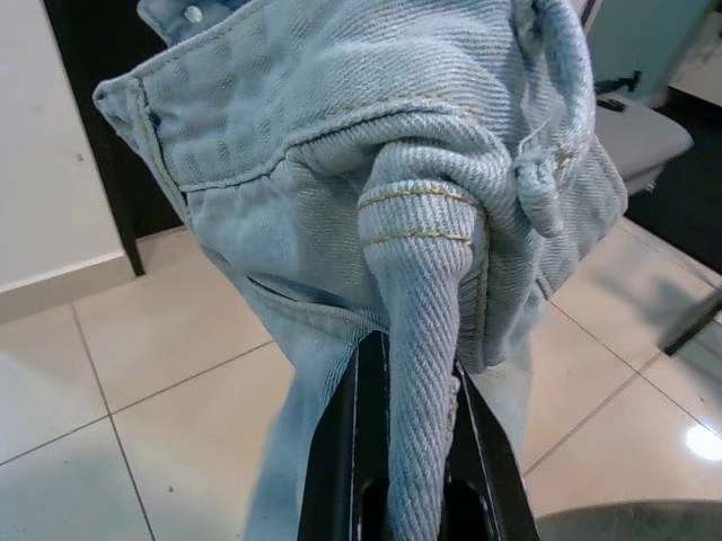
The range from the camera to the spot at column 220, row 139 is 0.128 meters.
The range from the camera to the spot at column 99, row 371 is 0.943 meters.
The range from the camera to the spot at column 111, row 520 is 0.785 meters.
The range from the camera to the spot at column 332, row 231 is 0.116 meters.
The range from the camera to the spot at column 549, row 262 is 0.124 meters.
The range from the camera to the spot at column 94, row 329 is 1.005 meters.
